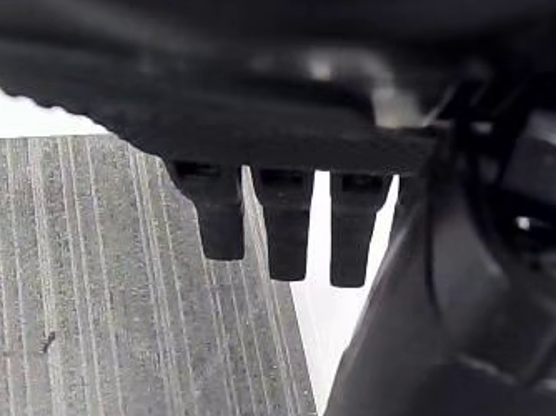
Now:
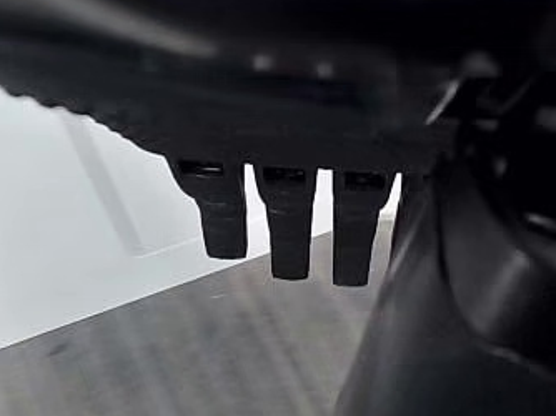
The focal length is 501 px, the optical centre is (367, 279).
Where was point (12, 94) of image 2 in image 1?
on the gripper
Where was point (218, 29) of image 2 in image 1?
on the gripper
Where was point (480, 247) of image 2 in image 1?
on the gripper
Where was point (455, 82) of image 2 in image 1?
on the gripper
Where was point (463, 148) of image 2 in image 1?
on the gripper
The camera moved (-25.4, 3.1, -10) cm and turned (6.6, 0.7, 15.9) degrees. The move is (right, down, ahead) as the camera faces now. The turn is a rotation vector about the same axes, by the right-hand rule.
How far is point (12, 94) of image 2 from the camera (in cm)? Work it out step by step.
In image 1: it moves with the camera, so can't triangulate
Depth by eye ≈ 6.4 cm
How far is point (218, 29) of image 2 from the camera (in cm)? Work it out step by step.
In image 1: it moves with the camera, so can't triangulate
Depth by eye ≈ 5.4 cm
